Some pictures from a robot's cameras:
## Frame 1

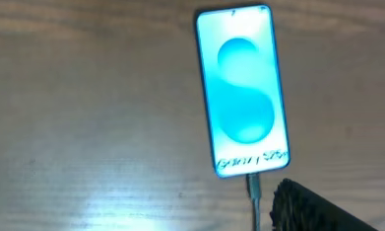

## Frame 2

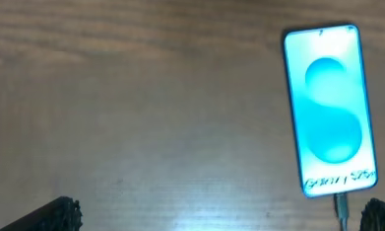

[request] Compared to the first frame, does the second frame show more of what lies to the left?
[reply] yes
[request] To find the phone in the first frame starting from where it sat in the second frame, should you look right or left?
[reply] left
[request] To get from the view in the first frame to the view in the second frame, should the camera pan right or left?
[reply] left
